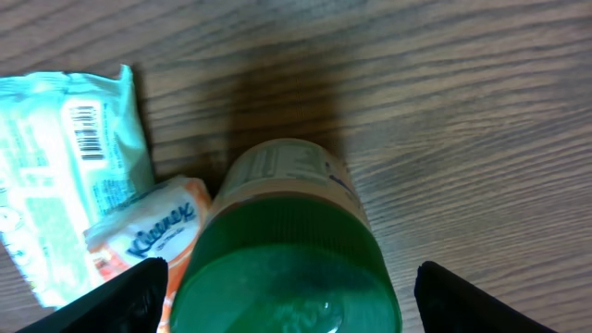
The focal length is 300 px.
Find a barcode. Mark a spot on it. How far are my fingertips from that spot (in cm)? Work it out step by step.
Where the fingertips would meet: pixel (292, 275), depth ~ 9.5 cm
Barcode: pixel (83, 114), depth ~ 12.4 cm
Forward = object depth - fingertip depth = 12.4 - 9.5 = 2.9 cm
Right of the fingertips ~ -8.8 cm
Down from the fingertips ~ -5.6 cm
Straight-line distance = sqrt(forward**2 + right**2 + down**2) = sqrt(2.9**2 + (-8.8)**2 + (-5.6)**2) = 10.8 cm
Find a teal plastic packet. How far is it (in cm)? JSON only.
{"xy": [75, 160], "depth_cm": 13.1}
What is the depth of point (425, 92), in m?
0.141
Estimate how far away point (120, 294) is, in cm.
7.1
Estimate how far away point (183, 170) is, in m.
0.156
